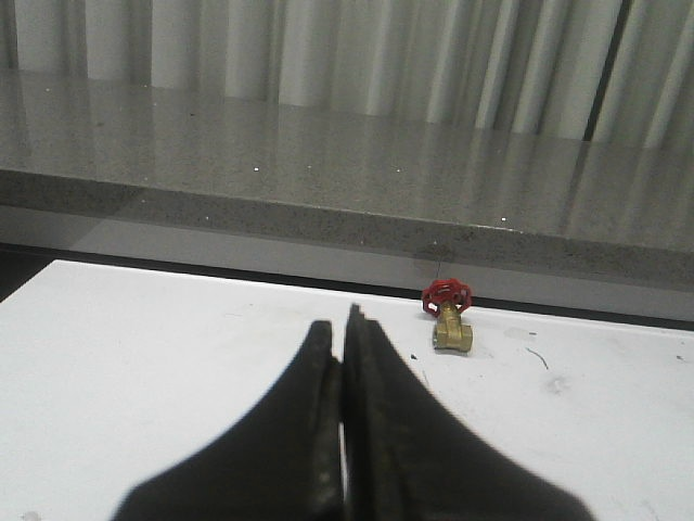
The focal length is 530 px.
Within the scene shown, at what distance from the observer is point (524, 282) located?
0.591m

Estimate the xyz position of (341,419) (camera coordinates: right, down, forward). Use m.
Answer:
(-0.001, 0.033, 0.095)

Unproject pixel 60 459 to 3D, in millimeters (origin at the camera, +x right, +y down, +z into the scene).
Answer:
(-182, 141, 339)

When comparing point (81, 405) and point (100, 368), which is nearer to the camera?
point (81, 405)

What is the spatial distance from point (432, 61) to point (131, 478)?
100.3cm

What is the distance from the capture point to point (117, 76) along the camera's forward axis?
3.794 feet

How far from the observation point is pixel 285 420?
79 millimetres

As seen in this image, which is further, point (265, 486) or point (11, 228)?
point (11, 228)

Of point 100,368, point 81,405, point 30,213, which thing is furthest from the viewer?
point 30,213

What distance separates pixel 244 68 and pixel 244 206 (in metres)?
0.671

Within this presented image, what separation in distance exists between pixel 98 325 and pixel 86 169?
195 mm

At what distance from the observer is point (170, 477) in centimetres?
6.2

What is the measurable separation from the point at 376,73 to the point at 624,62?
51.4 cm

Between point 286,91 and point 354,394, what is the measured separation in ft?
3.718

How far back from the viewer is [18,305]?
0.494m

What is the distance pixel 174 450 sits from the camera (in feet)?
1.173

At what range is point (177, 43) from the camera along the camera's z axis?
1.113 m

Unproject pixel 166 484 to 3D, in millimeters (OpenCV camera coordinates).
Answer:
(-21, 28, 61)

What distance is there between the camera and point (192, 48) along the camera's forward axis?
1138 mm

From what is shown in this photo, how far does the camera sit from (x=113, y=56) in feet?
3.724

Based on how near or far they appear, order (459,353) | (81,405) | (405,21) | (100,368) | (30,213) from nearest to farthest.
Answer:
1. (81,405)
2. (100,368)
3. (459,353)
4. (30,213)
5. (405,21)

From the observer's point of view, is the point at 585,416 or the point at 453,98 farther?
the point at 453,98

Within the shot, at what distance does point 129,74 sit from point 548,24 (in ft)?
2.908
